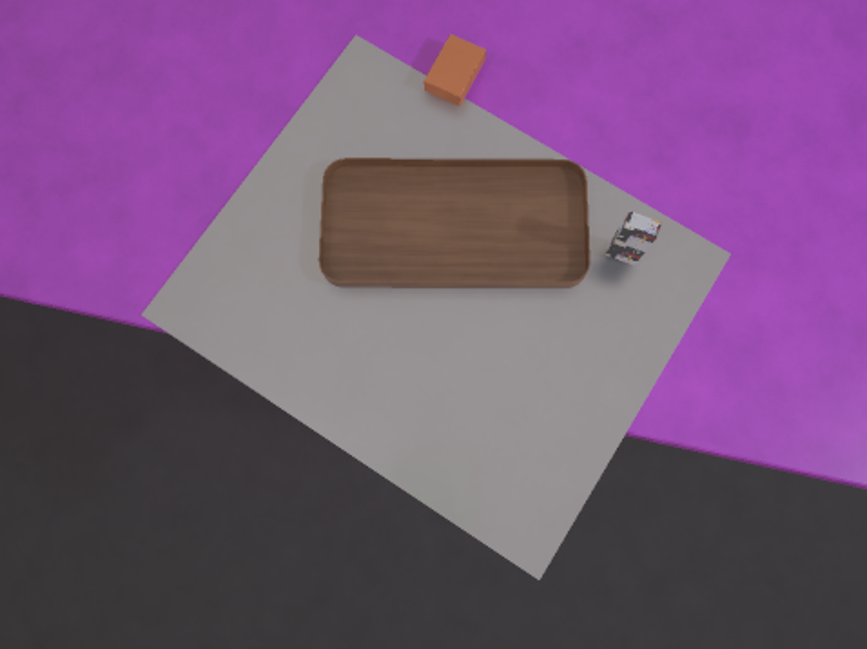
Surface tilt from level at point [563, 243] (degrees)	0
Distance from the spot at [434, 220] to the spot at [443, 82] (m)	0.15
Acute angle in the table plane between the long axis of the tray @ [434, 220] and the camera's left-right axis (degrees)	1
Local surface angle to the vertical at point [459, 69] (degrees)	89
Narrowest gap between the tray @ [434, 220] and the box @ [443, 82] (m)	0.07
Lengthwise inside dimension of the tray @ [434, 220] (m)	0.27
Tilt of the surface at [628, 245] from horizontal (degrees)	90
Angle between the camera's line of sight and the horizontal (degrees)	77
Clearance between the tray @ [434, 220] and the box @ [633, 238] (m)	0.02
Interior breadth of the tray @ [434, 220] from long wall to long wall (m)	0.13
